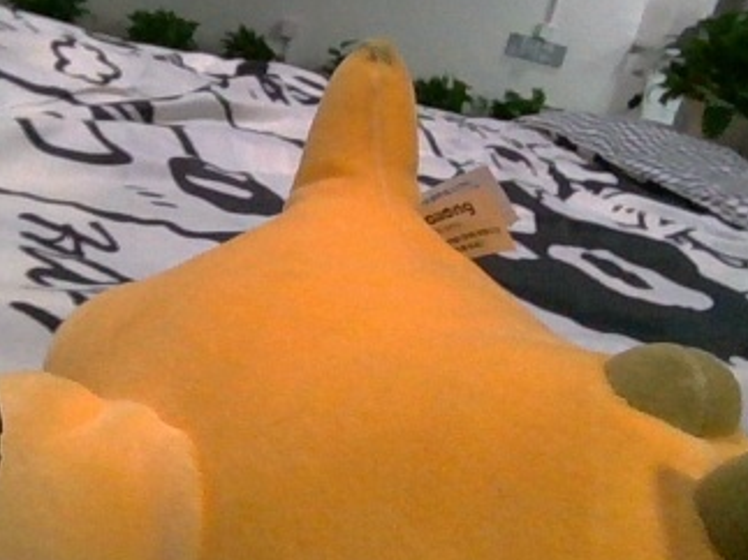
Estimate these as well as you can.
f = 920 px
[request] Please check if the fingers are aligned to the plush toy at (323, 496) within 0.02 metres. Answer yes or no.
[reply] no
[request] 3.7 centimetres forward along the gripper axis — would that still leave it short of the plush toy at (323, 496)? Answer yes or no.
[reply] no
